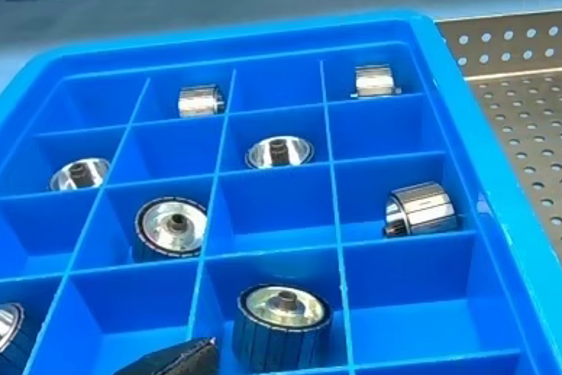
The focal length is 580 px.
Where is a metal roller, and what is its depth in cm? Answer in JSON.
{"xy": [284, 322], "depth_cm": 20.6}
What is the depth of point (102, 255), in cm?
24.9
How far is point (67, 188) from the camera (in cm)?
29.5
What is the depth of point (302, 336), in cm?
20.1
